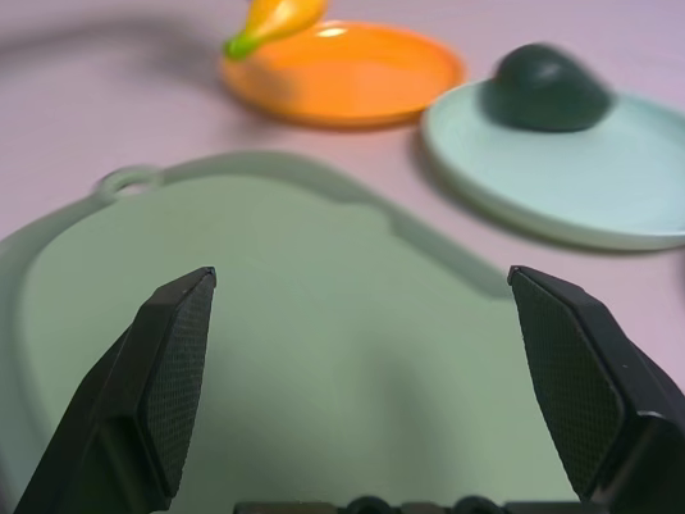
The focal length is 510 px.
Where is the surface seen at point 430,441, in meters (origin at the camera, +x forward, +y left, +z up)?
(0.187, -0.032, -0.068)

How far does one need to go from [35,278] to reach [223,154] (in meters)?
0.142

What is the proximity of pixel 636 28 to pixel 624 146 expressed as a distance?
0.962ft

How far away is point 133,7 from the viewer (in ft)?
1.833

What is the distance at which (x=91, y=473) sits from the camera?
71mm

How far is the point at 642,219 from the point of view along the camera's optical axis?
28.8 centimetres

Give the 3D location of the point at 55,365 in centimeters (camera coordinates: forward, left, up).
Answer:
(20.3, 11.9, -4.5)

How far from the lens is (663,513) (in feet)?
0.253

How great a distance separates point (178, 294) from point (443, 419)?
127mm

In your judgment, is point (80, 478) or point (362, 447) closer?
point (80, 478)

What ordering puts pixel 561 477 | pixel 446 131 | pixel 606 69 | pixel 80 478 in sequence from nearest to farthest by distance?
pixel 80 478
pixel 561 477
pixel 446 131
pixel 606 69

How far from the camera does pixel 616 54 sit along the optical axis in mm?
492

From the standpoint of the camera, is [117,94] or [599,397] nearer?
[599,397]

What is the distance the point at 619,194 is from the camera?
30.6cm

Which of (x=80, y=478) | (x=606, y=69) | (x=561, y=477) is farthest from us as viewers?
(x=606, y=69)

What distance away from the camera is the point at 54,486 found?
0.066 metres

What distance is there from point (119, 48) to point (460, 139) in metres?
0.337

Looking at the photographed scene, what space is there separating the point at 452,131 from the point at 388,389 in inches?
8.37

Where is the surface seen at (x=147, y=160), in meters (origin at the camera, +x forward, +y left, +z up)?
(0.324, 0.128, 0.063)

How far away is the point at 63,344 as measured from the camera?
0.692 feet

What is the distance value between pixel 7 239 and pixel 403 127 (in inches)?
10.34

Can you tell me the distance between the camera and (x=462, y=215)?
29.2cm
